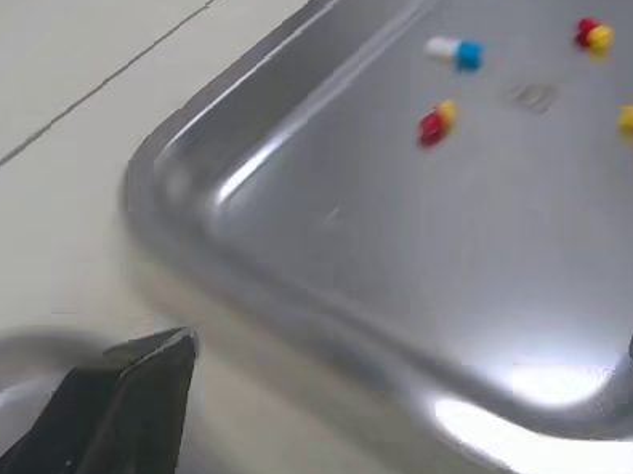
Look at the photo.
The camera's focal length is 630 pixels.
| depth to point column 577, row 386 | 17.8 centimeters |
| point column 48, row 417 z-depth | 6.8 centimeters |
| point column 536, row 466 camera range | 14.0 centimeters |
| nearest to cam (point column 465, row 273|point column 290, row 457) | point column 290, row 457 |
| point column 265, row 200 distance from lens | 24.8 centimeters |
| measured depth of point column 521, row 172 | 23.7 centimeters |
